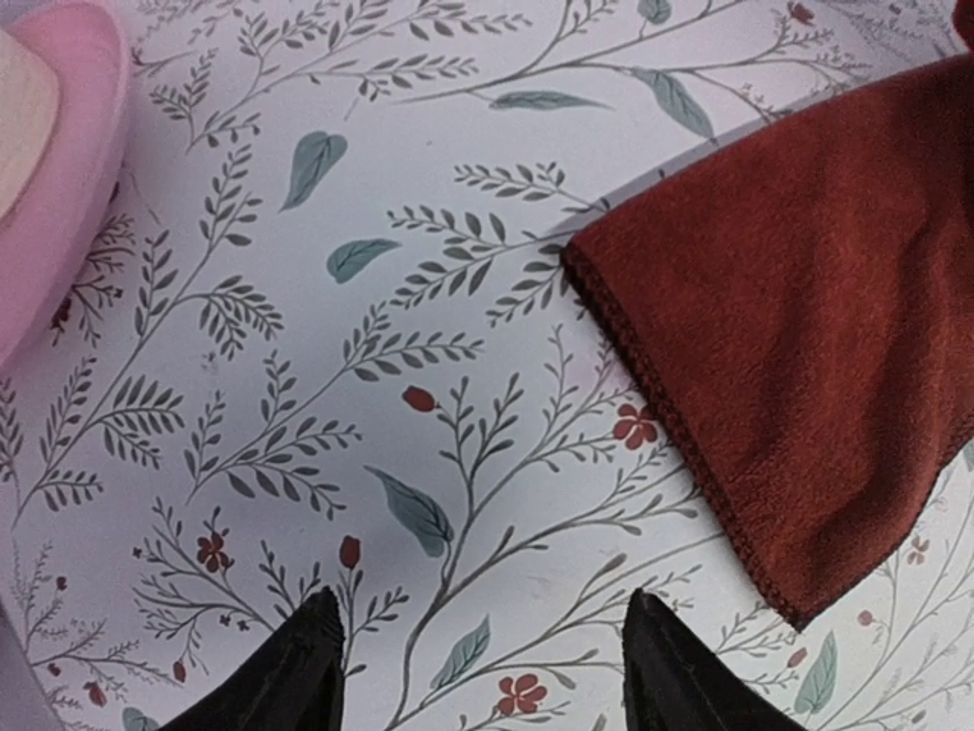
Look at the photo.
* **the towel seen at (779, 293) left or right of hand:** Right.
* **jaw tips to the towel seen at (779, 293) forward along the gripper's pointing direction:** 0.075 meters.
